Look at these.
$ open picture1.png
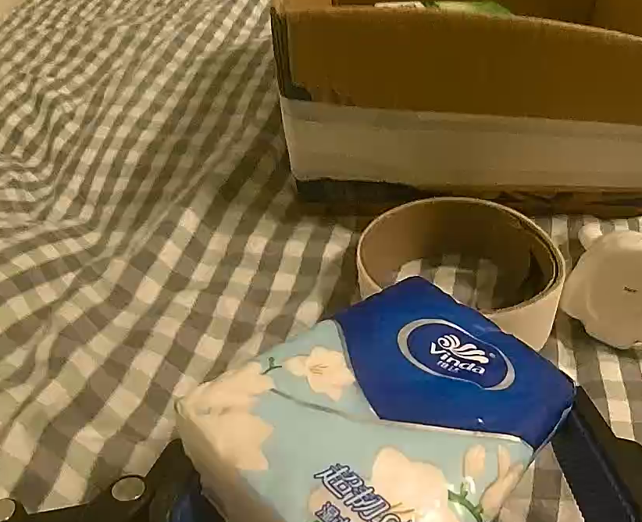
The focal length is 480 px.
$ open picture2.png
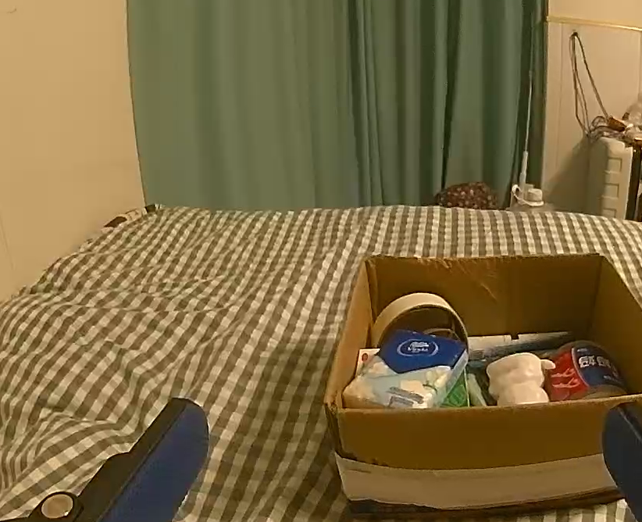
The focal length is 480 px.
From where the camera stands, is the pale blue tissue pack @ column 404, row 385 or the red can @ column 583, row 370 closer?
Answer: pale blue tissue pack
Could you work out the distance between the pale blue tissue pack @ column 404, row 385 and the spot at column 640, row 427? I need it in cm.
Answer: 19.1
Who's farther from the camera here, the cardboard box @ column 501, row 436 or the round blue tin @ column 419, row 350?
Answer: round blue tin
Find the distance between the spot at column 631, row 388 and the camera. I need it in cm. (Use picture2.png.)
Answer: 28.7
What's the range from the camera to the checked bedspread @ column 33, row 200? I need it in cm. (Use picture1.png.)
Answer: 26.4
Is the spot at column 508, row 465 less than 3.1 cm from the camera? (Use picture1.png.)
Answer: nope
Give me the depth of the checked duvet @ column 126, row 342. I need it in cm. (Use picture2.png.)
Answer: 46.3
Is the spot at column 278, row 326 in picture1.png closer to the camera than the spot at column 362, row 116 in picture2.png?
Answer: yep
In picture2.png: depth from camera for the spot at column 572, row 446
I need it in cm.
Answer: 23.4
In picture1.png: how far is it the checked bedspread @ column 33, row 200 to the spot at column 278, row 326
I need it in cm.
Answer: 19.2
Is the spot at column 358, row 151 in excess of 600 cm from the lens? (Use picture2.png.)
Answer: nope
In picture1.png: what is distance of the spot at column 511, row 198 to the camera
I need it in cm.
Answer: 22.4
